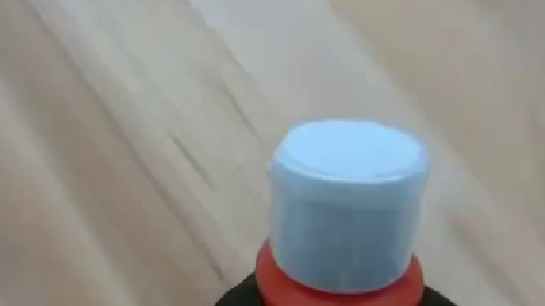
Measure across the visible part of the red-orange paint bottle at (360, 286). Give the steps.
True size ~ 3.0 cm
Edge pixels: (259, 282), (423, 290)
Size in pixels = sqrt((423 - 259)**2 + (290 - 282)**2) = 164 px
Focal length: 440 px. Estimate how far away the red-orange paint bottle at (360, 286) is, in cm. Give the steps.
Depth = focal length * true size / size in pixels = 440 * 3.0 / 164 = 8.0 cm
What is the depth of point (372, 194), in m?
0.07
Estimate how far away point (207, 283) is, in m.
0.16
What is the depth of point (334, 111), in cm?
16.6
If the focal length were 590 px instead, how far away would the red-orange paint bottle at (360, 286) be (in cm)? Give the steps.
Depth = focal length * true size / size in pixels = 590 * 3.0 / 164 = 10.8 cm
